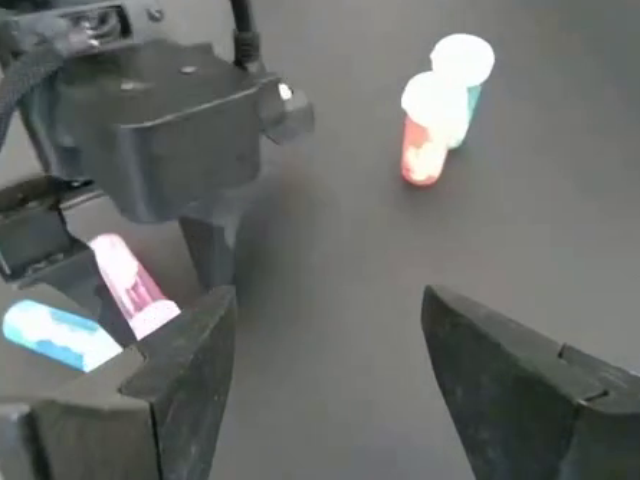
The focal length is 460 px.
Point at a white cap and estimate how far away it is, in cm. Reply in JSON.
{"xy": [462, 56], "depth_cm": 21.5}
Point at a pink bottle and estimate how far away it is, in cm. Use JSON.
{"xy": [148, 309], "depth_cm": 22.3}
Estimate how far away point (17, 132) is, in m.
0.320
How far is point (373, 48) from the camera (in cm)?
30.9
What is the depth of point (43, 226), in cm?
16.7
